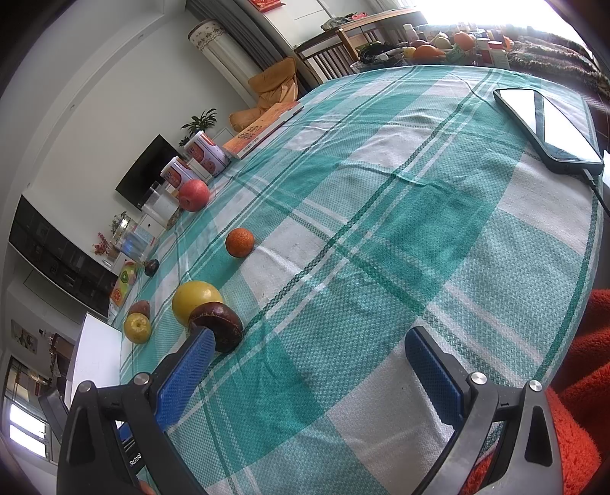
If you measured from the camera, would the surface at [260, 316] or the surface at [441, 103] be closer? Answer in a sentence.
Between the surface at [441, 103] and the surface at [260, 316], the nearer to the camera turns out to be the surface at [260, 316].
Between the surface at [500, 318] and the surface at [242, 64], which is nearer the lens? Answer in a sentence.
From the camera's viewpoint, the closer of the surface at [242, 64] and the surface at [500, 318] is the surface at [500, 318].
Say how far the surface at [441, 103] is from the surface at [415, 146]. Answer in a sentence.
Taking depth into account, the surface at [441, 103] and the surface at [415, 146] are 0.108m apart.
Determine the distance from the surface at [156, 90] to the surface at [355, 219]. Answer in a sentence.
The distance separating the surface at [156, 90] and the surface at [355, 219] is roughly 3.143m.
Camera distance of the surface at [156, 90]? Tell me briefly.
The depth of the surface at [156, 90] is 1.756m.
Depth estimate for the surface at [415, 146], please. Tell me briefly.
The scene depth at the surface at [415, 146] is 0.193m.
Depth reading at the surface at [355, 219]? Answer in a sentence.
The camera's distance to the surface at [355, 219] comes out to 0.185m.
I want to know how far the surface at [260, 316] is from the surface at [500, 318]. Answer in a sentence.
The 3D distance between the surface at [260, 316] and the surface at [500, 318] comes to 0.166m.
